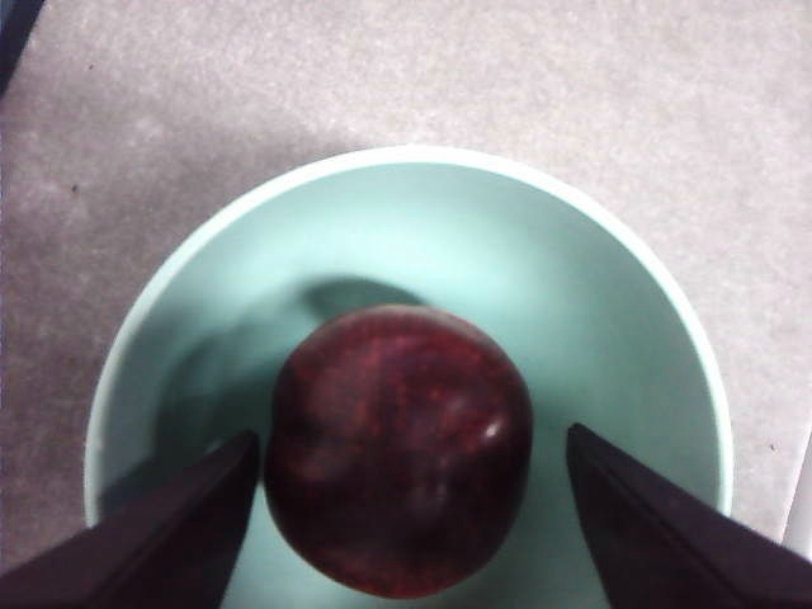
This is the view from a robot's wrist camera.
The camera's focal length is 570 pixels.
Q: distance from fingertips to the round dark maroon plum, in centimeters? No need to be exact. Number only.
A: 2
